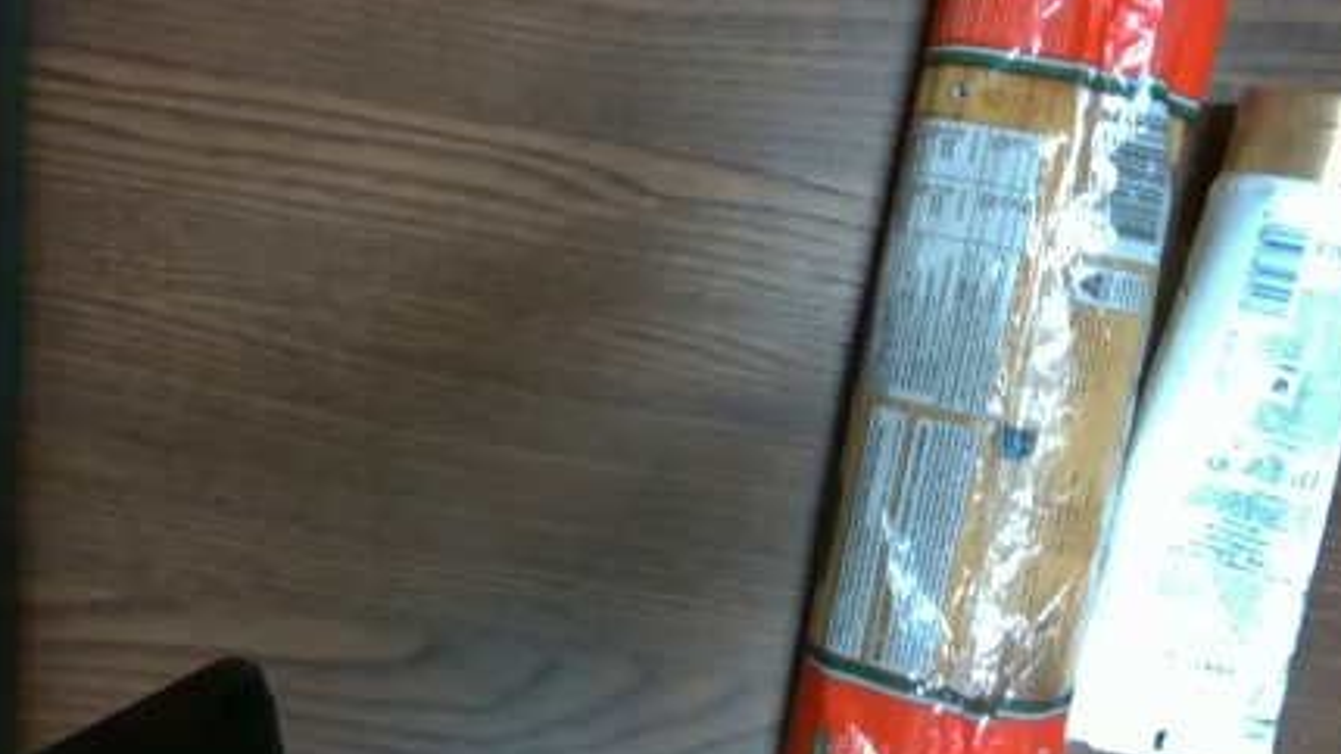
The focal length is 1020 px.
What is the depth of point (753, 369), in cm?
32.0
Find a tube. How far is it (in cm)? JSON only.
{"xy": [1236, 453], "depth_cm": 29.9}
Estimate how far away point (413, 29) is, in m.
0.305
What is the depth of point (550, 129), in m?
0.310
